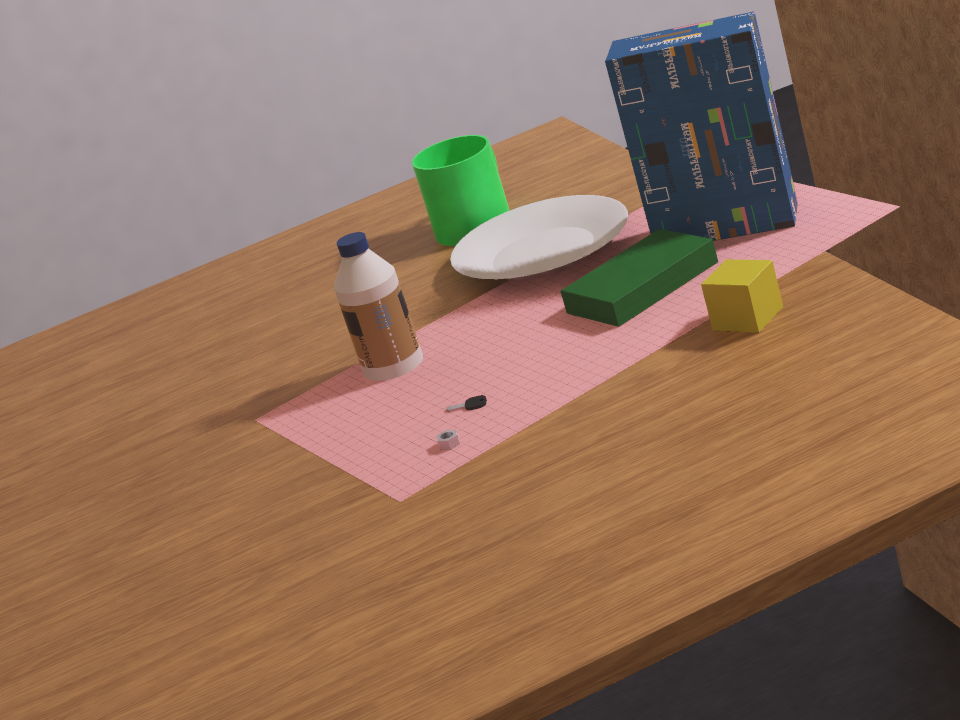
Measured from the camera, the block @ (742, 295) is 6.0 feet away.
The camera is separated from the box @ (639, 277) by 6.4 feet.
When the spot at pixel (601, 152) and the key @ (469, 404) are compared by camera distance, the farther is the spot at pixel (601, 152).
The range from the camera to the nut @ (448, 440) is 5.9 feet.
